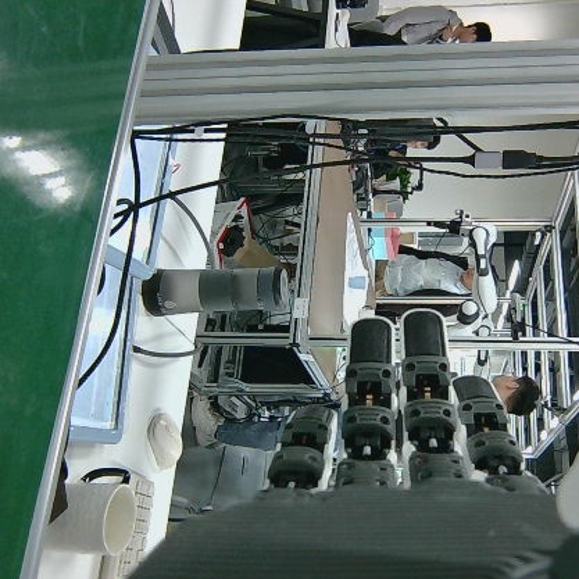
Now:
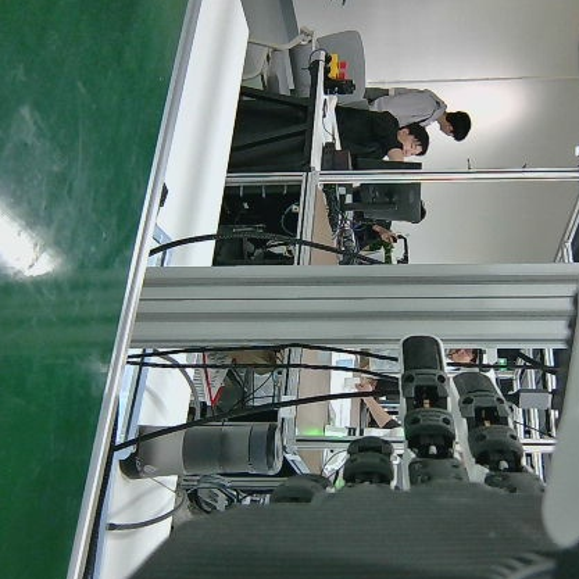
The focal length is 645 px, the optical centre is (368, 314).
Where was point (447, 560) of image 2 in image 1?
on the gripper
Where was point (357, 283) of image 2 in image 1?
[337, 61]
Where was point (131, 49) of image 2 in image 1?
out of view
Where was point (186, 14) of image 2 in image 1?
out of view
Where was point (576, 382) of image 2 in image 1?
on the gripper
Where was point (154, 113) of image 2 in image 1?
out of view
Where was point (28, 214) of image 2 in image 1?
out of view
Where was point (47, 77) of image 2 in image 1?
out of view
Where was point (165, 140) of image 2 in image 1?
out of view
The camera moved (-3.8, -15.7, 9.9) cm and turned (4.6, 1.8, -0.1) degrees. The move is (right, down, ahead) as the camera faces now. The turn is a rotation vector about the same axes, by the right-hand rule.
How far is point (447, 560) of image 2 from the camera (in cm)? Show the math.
Same point in image 1: it moves with the camera, so can't triangulate
Estimated depth ≈ 9.3 cm
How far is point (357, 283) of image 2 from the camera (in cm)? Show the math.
Same point in image 1: (337, 61)
Lens distortion: small
With the camera's turn undone = (337, 61) rotated by (-4.6, -1.8, 0.1) degrees = (318, 119)
Shift in y = 119 - 283 = -164 px
Pixels from centre = 119 - 314 = -195 px
Depth = (focal length · move down - pixels from centre · move ahead) / shift = (645 · (-15.7) - (-195) · 9.9) / (-164) = (-10126.5 - (-1930.5)) / (-164) = -8196 / (-164) = 50.0 cm
